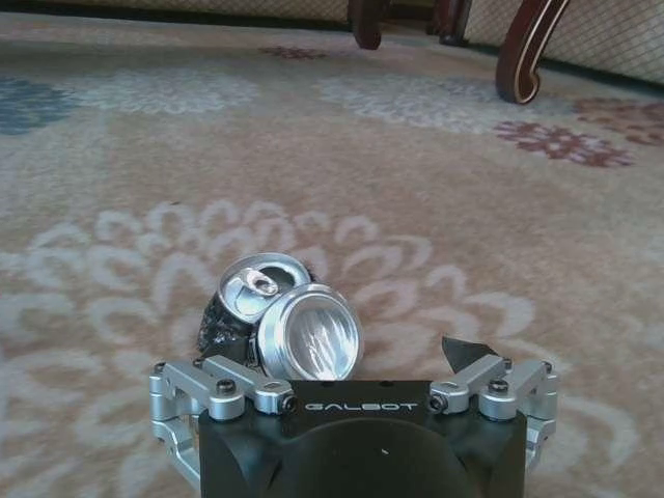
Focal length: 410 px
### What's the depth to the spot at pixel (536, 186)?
49.1 cm

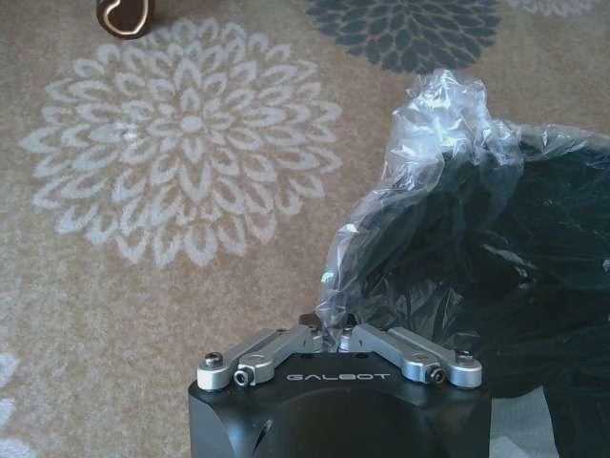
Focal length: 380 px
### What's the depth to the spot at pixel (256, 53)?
62.3 cm

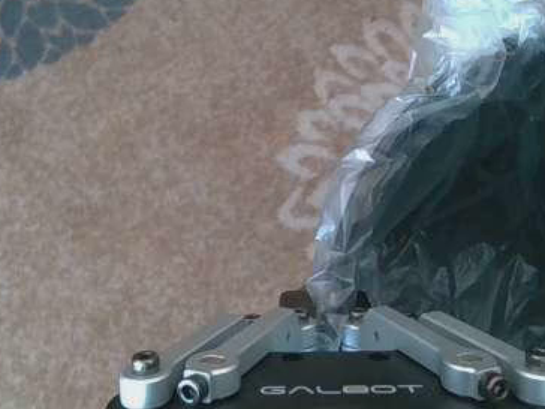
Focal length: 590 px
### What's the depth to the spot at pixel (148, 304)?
53.3 cm

